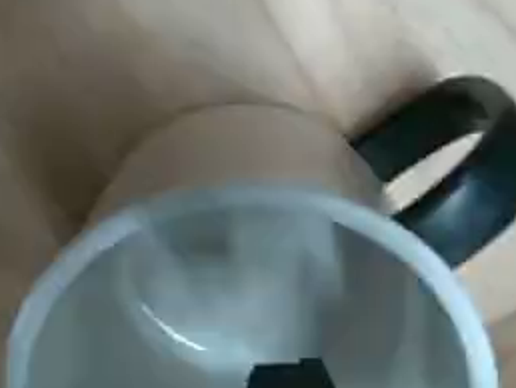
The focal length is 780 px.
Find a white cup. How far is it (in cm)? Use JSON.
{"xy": [245, 243], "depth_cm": 21.9}
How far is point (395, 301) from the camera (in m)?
0.188
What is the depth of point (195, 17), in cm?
21.4
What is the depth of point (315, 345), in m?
0.219
